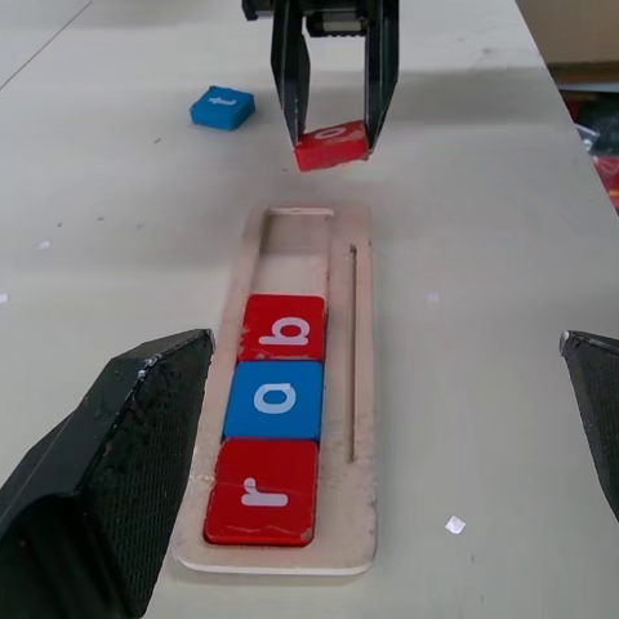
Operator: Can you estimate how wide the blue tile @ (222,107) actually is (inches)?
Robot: 1.3 inches
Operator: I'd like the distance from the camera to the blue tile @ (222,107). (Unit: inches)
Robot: 11.8 inches
